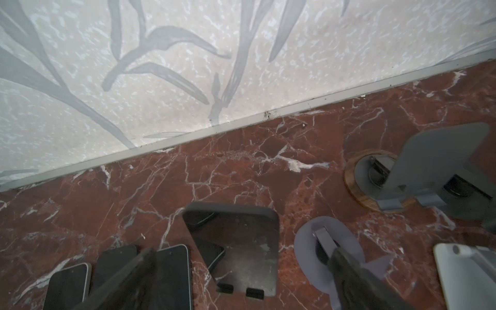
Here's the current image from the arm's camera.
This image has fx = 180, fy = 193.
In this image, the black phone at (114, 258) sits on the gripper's left.
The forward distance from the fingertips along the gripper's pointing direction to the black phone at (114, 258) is 0.120 m.
